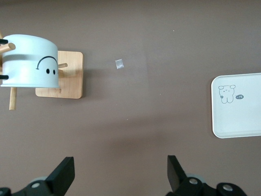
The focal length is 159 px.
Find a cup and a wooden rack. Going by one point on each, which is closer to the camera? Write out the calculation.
Cup: pixel (30, 61), depth ≈ 27.0 cm
Wooden rack: pixel (71, 81), depth ≈ 54.4 cm
Depths: 27.0 < 54.4
Answer: cup
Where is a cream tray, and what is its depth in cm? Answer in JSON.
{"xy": [240, 118], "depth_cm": 55.5}
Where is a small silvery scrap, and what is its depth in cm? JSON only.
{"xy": [119, 64], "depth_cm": 54.5}
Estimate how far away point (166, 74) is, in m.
0.547
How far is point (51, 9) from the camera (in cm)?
53.3
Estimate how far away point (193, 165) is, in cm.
57.0
